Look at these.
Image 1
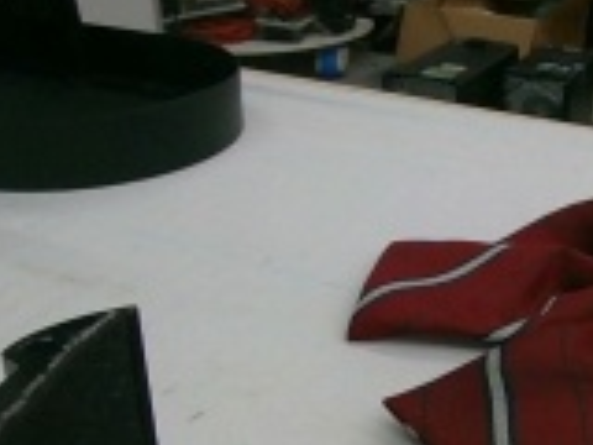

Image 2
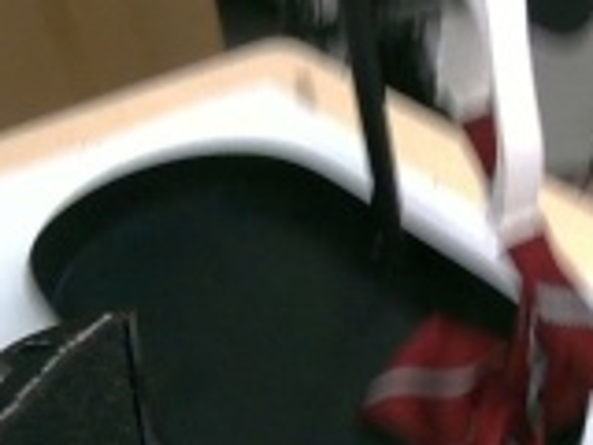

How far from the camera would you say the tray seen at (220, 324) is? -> Approximately 38.7 cm.
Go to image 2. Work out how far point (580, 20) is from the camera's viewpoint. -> Approximately 19.3 cm.
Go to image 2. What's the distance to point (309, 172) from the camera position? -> Approximately 44.0 cm.
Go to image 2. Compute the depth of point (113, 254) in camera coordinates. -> Approximately 44.8 cm.
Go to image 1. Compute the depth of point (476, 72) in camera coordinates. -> Approximately 169.6 cm.
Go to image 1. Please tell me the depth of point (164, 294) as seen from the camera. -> Approximately 27.1 cm.
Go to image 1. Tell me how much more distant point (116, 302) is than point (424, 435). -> Approximately 7.9 cm.
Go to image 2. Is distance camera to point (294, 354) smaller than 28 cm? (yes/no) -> No.
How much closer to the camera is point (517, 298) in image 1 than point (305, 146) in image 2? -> 28.2 cm.
